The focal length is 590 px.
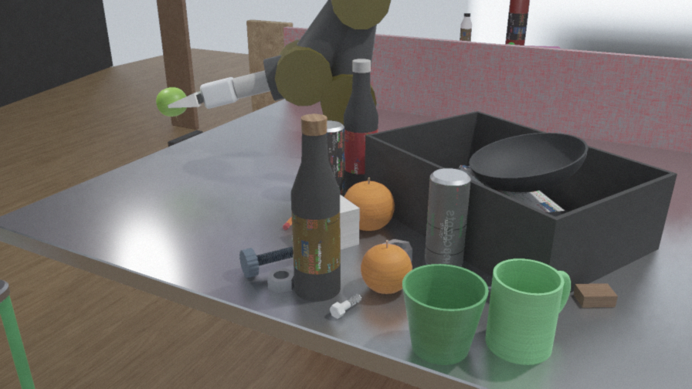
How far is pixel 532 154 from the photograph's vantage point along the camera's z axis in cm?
90.6

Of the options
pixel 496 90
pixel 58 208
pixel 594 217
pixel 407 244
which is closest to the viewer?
pixel 594 217

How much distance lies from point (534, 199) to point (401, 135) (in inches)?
9.66

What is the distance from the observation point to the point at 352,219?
85.2 centimetres

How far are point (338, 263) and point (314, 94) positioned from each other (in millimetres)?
479

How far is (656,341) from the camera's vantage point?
0.667 meters

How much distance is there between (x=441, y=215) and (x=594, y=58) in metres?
0.717

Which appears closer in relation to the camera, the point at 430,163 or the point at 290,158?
the point at 430,163

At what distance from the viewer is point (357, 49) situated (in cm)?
111.3

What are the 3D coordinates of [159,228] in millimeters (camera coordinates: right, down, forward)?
(-293, 54, 921)

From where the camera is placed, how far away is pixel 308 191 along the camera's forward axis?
26.88 inches

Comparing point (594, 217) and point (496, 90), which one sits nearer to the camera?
point (594, 217)

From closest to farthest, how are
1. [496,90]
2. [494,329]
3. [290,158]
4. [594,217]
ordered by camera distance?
[494,329]
[594,217]
[290,158]
[496,90]

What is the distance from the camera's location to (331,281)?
0.735 meters

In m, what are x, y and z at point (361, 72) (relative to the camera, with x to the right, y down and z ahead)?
(0.025, -0.202, 0.968)

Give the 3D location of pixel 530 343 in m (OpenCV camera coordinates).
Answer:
(0.195, 0.158, 0.619)

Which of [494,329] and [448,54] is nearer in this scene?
[494,329]

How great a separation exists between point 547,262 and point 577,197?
0.291m

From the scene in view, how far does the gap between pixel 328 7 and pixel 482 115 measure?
0.350 m

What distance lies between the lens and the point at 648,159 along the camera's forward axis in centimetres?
120.8

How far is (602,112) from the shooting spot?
4.248ft

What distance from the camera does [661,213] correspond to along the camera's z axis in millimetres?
828

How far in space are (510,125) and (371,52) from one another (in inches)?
11.90
